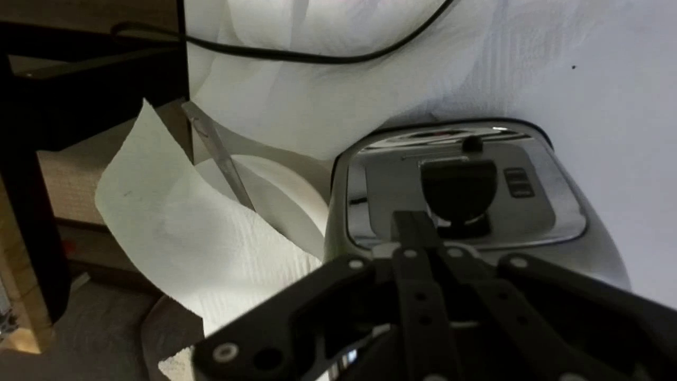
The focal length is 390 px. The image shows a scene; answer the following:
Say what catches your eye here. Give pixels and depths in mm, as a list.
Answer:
- dark knob (473, 144): 260 mm

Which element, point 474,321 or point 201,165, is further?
point 201,165

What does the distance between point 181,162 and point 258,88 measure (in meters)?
0.099

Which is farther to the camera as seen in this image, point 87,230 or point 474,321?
point 87,230

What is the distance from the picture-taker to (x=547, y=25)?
27.6 centimetres

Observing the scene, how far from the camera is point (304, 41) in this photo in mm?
297

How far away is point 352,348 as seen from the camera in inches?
4.60

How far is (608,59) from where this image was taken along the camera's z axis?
283 mm

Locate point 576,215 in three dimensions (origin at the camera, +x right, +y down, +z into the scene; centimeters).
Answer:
(11.5, 1.1, 19.0)

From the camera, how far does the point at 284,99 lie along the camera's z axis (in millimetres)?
316

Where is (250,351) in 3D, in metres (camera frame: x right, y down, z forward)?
(-0.020, 0.035, 0.086)

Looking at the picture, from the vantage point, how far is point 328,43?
29.6cm

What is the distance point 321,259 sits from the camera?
1.234 feet

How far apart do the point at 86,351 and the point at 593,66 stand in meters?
1.317

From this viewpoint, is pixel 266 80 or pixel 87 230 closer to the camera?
pixel 266 80

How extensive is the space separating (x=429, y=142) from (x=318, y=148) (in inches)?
3.66

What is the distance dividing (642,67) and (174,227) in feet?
1.360

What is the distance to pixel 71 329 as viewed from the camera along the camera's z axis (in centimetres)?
108.2
